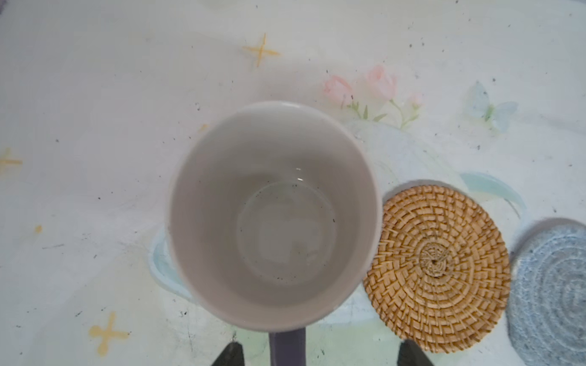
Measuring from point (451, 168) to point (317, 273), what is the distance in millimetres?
131

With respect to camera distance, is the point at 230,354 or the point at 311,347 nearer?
the point at 230,354

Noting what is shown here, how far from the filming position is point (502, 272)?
18.9 cm

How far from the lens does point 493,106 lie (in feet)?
0.75

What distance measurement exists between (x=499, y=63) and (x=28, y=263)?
1.263 feet

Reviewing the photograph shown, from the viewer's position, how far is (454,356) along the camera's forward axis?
0.18 metres

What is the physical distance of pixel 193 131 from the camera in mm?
227

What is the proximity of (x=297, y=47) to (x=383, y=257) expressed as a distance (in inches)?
6.80

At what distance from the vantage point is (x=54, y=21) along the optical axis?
254 mm

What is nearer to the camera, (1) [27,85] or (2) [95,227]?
(2) [95,227]

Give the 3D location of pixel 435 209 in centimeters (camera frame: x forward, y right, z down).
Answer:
(20.3, 10.7, 1.9)

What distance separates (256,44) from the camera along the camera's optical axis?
0.25 m

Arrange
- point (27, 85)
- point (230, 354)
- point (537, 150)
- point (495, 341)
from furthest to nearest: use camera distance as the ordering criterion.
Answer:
point (27, 85), point (537, 150), point (495, 341), point (230, 354)

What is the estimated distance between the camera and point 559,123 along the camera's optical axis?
223mm

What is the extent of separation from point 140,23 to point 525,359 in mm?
373

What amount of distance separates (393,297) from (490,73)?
7.76 inches

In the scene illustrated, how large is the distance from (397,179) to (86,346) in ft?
0.77

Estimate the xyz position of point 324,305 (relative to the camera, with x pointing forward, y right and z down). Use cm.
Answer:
(10.7, 1.2, 4.4)

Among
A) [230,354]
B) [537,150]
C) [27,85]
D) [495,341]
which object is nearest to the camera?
[230,354]

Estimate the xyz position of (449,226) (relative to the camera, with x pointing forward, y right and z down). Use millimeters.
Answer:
(198, 115, 30)

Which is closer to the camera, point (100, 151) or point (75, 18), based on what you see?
point (100, 151)

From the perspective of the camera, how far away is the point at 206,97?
0.769 feet

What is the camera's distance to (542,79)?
233mm
